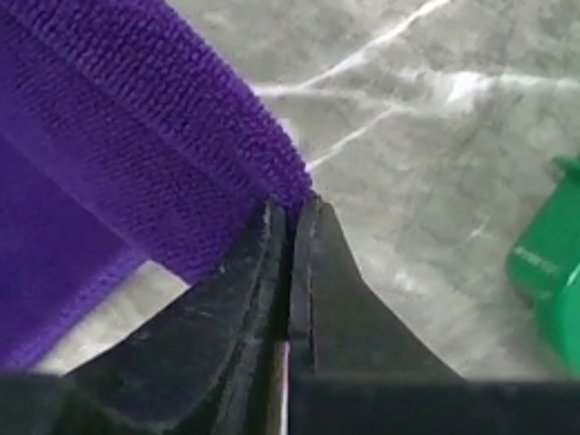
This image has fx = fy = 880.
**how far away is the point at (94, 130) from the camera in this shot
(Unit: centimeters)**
Approximately 15.2 cm.

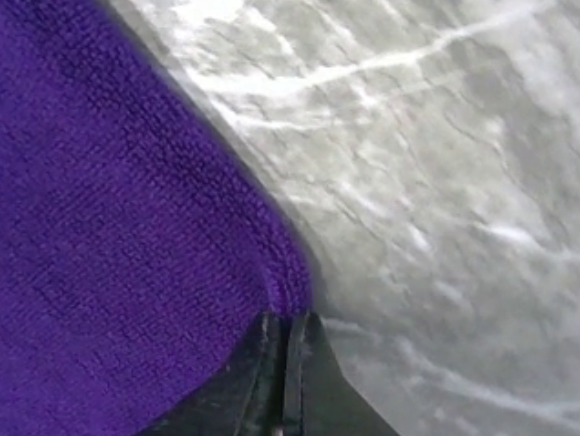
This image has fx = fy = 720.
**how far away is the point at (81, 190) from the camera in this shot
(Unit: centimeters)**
Approximately 15.2 cm.

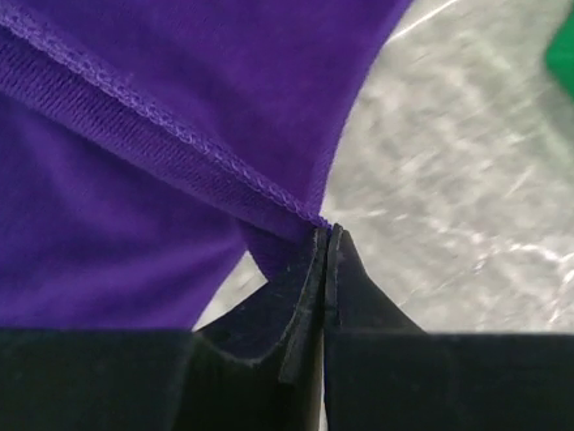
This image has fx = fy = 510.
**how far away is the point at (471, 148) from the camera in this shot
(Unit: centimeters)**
Approximately 29.1 cm.

